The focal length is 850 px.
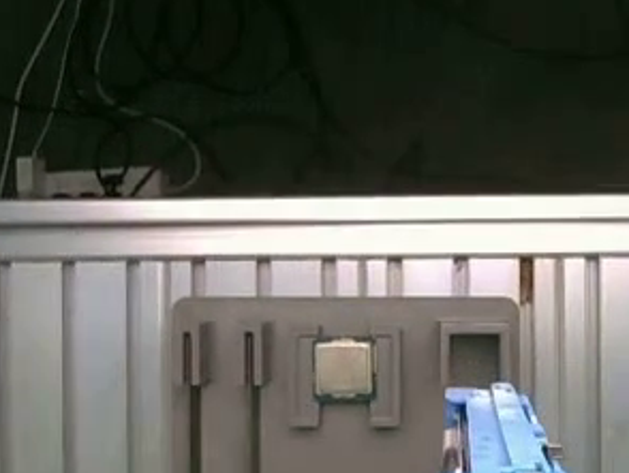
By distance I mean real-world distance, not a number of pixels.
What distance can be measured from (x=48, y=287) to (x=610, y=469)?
14.05 inches

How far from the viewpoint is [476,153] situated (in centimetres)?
131.9

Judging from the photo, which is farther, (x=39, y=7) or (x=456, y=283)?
(x=39, y=7)

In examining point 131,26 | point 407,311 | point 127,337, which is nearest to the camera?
point 407,311

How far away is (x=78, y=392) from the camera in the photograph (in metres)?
0.534

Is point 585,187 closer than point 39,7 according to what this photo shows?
Yes

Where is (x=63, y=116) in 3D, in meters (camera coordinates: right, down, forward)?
(-0.397, -0.191, 1.437)

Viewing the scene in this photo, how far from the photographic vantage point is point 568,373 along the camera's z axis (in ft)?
1.606

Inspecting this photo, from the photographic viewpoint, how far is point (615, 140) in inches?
50.61

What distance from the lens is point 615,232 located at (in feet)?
1.603

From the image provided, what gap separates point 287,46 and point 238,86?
10.1 cm

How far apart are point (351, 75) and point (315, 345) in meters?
0.915

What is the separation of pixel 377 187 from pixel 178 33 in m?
0.403

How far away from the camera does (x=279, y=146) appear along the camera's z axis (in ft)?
4.504

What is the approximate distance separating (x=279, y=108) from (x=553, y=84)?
43.4cm

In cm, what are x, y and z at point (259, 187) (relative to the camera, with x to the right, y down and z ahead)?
(-8.2, -7.7, 137.8)

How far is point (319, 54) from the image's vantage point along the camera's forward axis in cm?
136.2

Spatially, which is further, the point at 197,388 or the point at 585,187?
the point at 585,187

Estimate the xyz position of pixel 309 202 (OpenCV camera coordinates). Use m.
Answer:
(-0.002, -0.020, 0.517)

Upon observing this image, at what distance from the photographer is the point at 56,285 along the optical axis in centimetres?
53.8

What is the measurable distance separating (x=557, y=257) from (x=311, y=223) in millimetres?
150

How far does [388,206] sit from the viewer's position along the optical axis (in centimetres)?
51.0

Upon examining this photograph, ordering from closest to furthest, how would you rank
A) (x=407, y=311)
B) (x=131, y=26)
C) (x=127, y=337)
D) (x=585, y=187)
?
(x=407, y=311) < (x=127, y=337) < (x=585, y=187) < (x=131, y=26)
